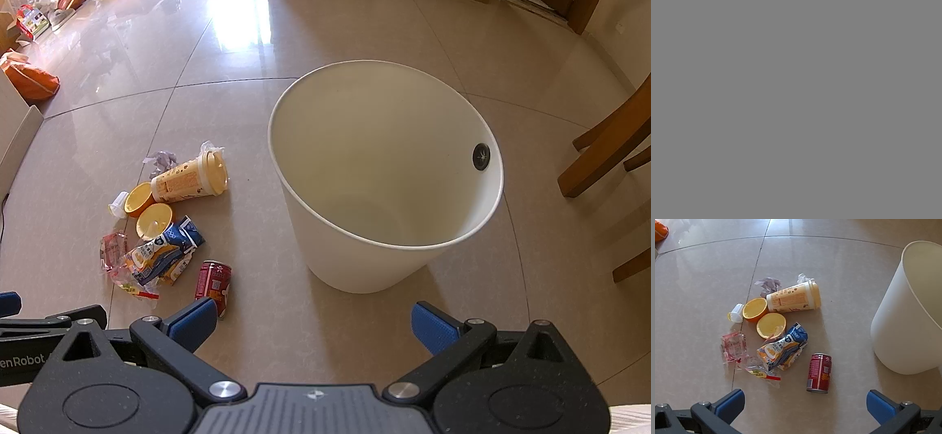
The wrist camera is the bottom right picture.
I want the one farther from the camera, the red aluminium drink can at <819, 373> or the small white ribbed cap at <736, 313>.
the small white ribbed cap

What gripper opening do I need for the red aluminium drink can at <819, 373>?
0.050 m

What depth would a depth sensor at the camera report for the tipped yellow lidded drink cup at <795, 298>?
0.478 m

Length of the red aluminium drink can at <819, 373>?
0.091 m

is the tipped yellow lidded drink cup at <795, 298> thinner than 0.1 m across
True or false?
true

how long is the tipped yellow lidded drink cup at <795, 298>
0.137 m

How far is the red aluminium drink can at <819, 373> away from the tipped yellow lidded drink cup at <795, 298>?
0.199 m

